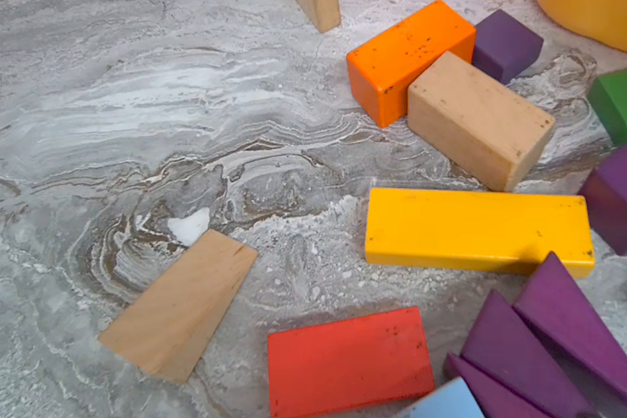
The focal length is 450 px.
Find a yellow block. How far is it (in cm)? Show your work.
Location: (476, 230)
Endpoints: (367, 225), (590, 237)
Size in the image = √((590 − 367)² + (237 − 225)²) = 223 px
Real size ≈ 9.0 cm
Distance = focal length × real size / size in the image = 450 × 9.0 / 223 = 18.2 cm
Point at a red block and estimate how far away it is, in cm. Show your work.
Location: (339, 365)
Endpoints: (269, 380), (427, 349)
Size in the image = √((427 − 269)² + (380 − 349)²) = 161 px
Real size ≈ 5.9 cm
Distance = focal length × real size / size in the image = 450 × 5.9 / 161 = 16.5 cm
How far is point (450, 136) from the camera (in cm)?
20.5
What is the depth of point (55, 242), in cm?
22.3
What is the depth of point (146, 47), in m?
0.283
